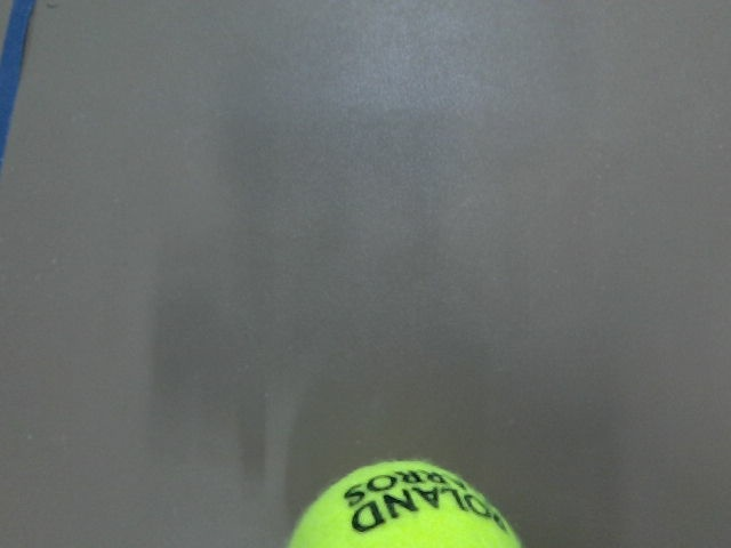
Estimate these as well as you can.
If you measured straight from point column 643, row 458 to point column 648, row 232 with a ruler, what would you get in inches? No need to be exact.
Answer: around 3 inches
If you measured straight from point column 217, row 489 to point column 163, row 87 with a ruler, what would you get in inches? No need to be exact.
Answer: around 6 inches
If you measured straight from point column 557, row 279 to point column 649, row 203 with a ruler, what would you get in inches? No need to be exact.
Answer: around 2 inches
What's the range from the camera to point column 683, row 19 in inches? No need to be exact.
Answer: around 9 inches
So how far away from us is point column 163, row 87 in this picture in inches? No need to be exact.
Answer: around 9 inches
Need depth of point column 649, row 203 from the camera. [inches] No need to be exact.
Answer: around 8 inches
